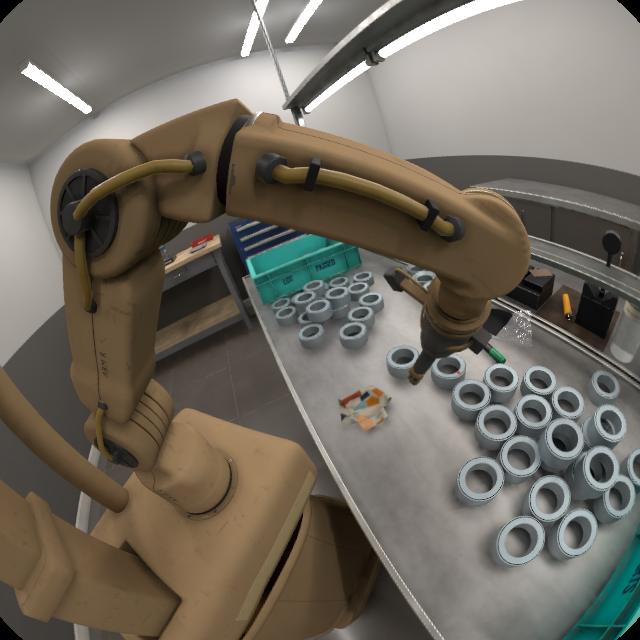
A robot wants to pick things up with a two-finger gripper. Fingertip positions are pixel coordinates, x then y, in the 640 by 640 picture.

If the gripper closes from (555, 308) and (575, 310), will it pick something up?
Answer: Yes

